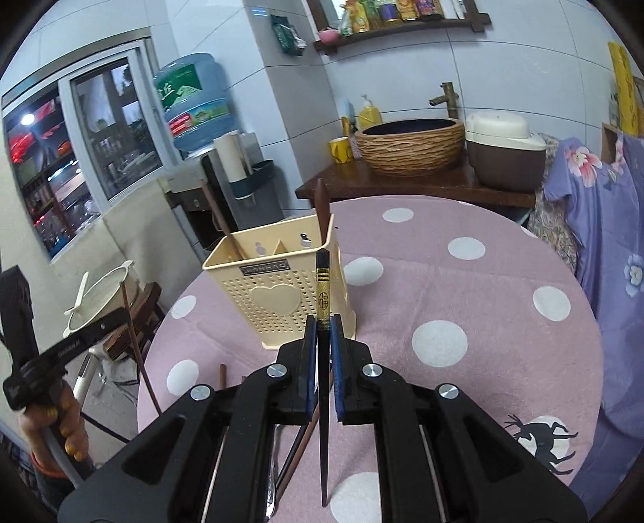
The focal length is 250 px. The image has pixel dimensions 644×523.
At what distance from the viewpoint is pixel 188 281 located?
1049 mm

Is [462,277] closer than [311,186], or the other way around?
[462,277]

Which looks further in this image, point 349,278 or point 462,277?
point 349,278

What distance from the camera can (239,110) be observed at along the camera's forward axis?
82.5 centimetres

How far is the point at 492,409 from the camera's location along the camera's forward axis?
173 millimetres

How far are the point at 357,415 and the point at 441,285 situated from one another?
12.45 inches

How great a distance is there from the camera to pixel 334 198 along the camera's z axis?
82.0 centimetres

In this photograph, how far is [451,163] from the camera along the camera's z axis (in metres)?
0.650

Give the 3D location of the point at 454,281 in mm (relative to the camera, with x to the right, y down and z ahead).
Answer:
(195, 33, 331)

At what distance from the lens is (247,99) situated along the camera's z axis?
2.528 ft

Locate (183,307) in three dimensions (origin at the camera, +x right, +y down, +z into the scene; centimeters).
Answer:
(-30.0, 10.3, 46.7)

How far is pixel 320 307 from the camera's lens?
12.3 cm

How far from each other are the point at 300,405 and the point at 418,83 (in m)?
1.111

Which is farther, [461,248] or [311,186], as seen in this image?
[311,186]

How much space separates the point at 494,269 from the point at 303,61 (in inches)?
40.32

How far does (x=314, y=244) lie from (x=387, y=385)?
227mm

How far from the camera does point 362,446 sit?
7.54 inches

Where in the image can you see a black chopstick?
(322, 289)
